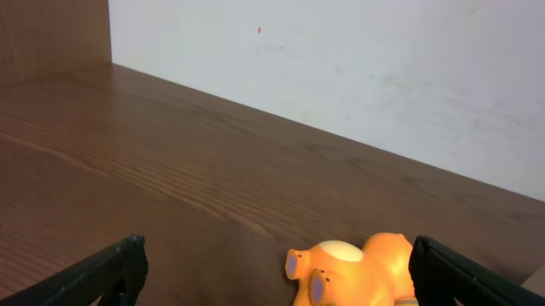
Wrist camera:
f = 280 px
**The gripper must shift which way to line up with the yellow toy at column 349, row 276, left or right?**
right

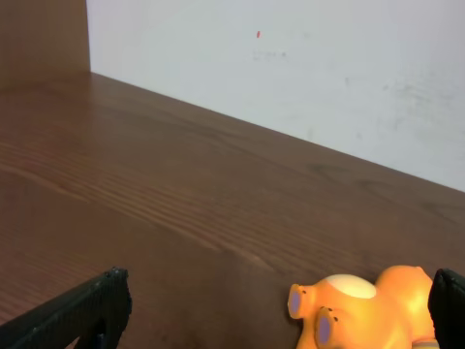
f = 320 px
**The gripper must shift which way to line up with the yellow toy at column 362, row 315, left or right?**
right

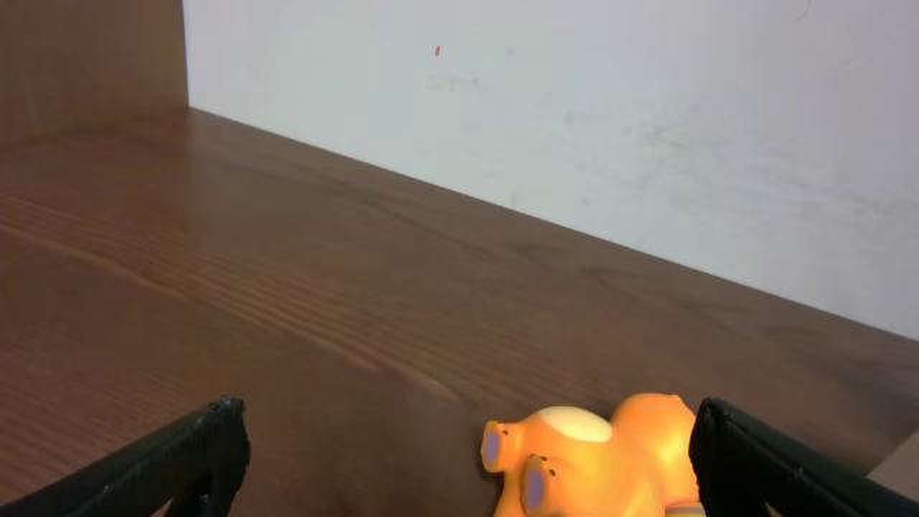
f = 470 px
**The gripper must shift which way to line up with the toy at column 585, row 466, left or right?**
right

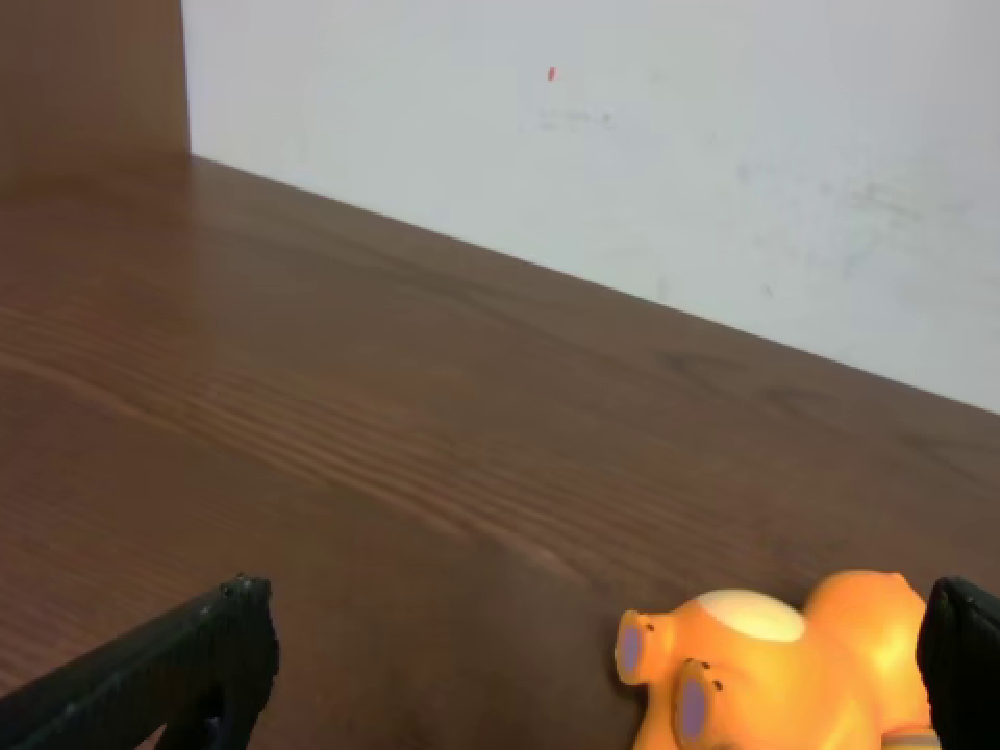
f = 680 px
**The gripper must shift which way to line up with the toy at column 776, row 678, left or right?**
right

